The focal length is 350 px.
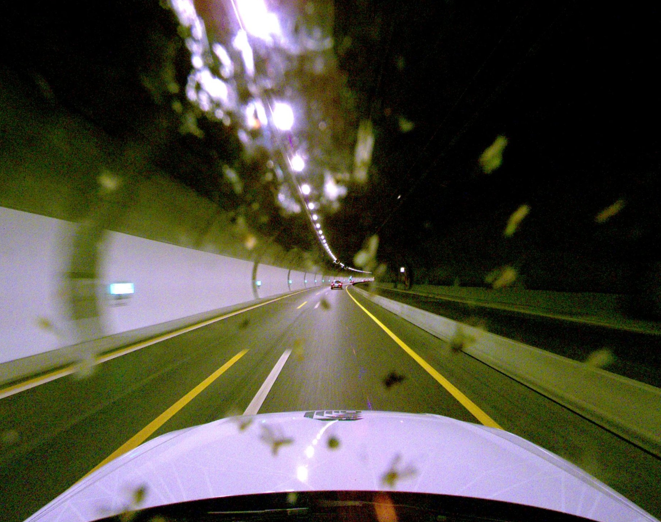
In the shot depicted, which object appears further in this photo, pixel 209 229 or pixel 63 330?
pixel 209 229

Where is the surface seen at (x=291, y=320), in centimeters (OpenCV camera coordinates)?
(-150, 224, 1333)

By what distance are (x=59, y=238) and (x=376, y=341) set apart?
7.91 m

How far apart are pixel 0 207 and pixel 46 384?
382 cm

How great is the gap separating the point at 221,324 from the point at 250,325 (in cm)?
112

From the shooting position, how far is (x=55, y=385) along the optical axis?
209 inches

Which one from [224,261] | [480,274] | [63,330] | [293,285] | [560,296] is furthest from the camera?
[293,285]

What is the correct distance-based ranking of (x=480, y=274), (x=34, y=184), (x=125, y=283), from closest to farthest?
1. (x=34, y=184)
2. (x=125, y=283)
3. (x=480, y=274)

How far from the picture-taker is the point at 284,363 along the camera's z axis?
255 inches

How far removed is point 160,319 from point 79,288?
13.4 feet

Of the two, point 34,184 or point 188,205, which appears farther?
point 188,205

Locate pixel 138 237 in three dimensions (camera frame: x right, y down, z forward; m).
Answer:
(-6.37, -0.75, 11.63)

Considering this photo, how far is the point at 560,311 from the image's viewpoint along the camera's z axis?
14.4 m

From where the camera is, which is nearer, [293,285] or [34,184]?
[34,184]

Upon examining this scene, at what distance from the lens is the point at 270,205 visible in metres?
22.1

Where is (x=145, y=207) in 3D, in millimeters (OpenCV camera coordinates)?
(-5918, -1672, 11268)

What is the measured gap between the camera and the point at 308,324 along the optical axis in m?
11.9

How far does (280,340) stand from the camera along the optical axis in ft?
28.8

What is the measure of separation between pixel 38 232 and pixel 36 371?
3498 millimetres

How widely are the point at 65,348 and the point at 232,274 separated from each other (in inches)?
592

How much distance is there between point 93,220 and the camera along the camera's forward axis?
9.35m

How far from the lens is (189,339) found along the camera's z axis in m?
9.19

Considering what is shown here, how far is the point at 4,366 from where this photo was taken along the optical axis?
6.34 m
